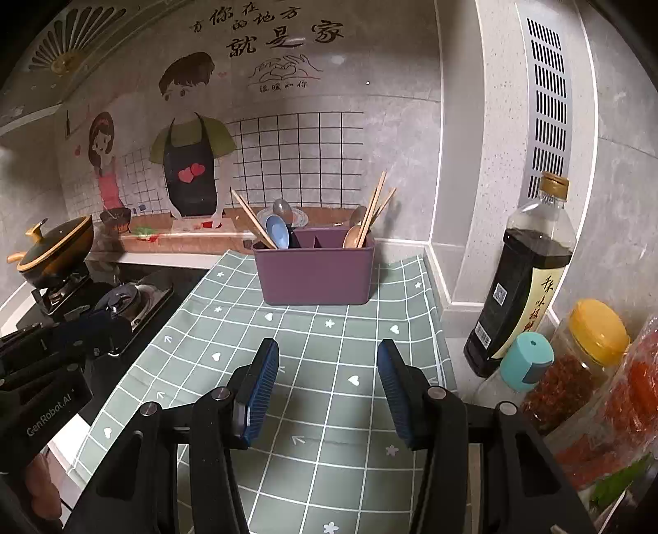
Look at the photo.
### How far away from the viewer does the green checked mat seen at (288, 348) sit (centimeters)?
34cm

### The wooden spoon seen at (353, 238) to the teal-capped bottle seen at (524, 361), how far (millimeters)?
309mm

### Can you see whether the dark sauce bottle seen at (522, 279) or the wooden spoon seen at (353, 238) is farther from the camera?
the wooden spoon

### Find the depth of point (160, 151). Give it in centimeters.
46cm

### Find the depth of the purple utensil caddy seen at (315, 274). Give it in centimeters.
38cm

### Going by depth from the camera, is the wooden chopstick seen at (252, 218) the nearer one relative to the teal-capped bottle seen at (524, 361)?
no

